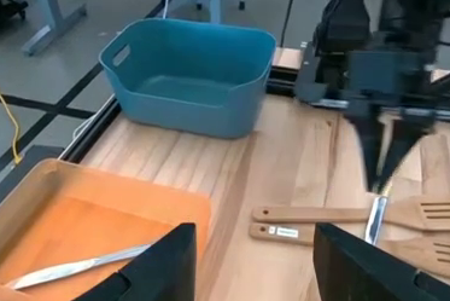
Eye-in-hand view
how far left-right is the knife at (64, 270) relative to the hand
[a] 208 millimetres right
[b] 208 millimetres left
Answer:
b
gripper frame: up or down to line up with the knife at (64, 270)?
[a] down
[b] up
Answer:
a
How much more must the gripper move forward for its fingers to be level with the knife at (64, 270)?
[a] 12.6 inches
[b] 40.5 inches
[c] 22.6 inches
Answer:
a
